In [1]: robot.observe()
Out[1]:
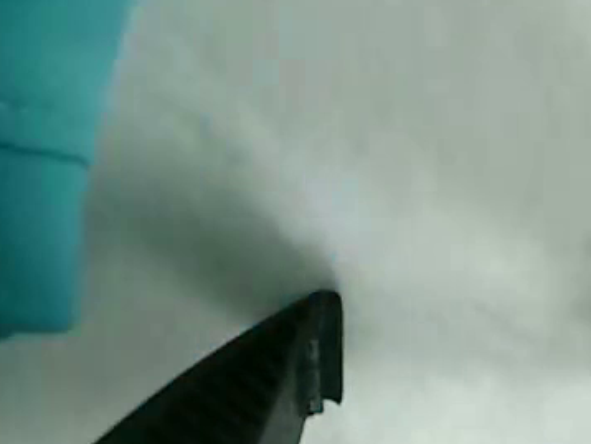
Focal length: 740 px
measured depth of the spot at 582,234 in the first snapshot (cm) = 11.3
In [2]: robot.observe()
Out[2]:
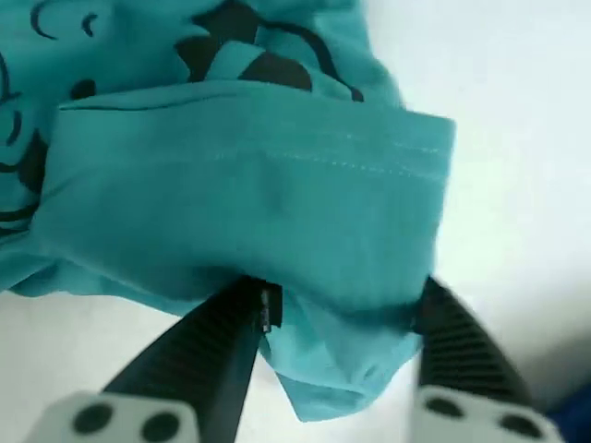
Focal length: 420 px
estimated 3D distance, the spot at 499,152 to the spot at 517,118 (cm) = 1.4
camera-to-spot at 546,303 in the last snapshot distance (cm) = 19.1
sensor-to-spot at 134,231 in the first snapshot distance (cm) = 12.2
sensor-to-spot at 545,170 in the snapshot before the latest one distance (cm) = 11.0
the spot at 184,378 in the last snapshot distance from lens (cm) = 8.4
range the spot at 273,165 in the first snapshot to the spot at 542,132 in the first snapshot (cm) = 4.1
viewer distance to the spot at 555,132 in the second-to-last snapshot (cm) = 10.7
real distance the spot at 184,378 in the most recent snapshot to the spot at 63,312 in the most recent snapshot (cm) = 12.4
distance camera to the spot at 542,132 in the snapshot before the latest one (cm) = 10.7
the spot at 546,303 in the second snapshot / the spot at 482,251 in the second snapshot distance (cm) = 4.2
